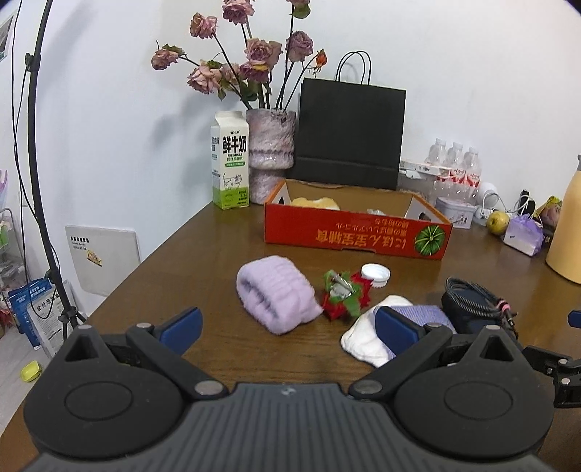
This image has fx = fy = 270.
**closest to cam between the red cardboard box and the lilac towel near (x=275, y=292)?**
the lilac towel

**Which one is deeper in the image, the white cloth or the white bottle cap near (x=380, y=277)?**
the white bottle cap

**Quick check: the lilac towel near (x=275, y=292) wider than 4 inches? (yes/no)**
no

